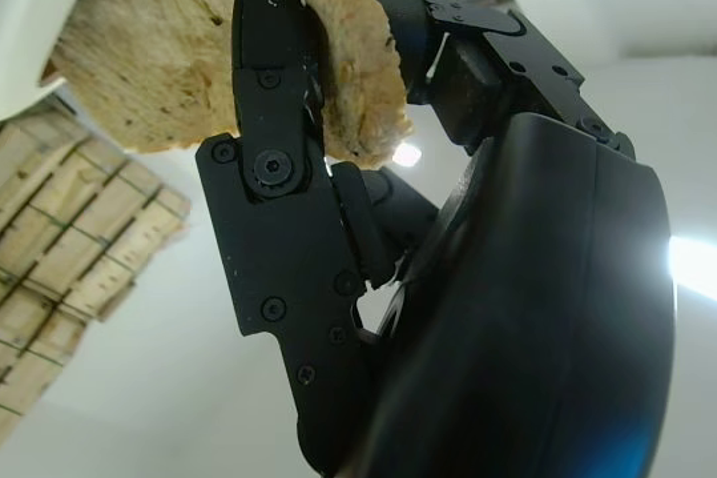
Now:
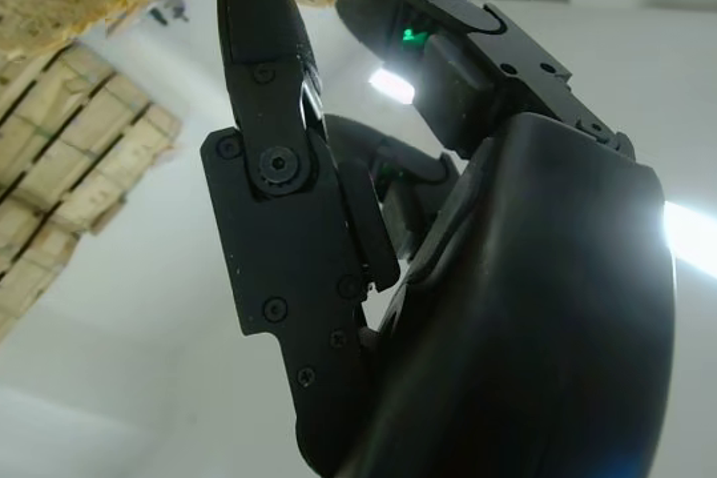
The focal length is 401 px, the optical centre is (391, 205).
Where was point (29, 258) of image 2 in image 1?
[36, 351]
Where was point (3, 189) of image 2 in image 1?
[14, 281]
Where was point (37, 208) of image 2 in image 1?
[47, 298]
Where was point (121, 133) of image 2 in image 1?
[133, 217]
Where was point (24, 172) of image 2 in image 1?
[36, 262]
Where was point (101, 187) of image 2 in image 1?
[111, 272]
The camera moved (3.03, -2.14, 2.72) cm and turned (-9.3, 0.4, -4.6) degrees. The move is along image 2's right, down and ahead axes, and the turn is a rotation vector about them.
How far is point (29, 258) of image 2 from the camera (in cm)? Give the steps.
In image 1: (36, 351)
Lens distortion: small
With the camera's turn undone = (36, 351) rotated by (9.3, -0.4, 4.6) degrees = (37, 254)
Parallax in x = 37 - 29 = 8 px, too small to triangulate
Estimated depth ≈ 270.1 cm
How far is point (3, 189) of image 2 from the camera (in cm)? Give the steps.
In image 1: (14, 281)
Lens distortion: too large to triangulate
Estimated depth ≈ 277.3 cm
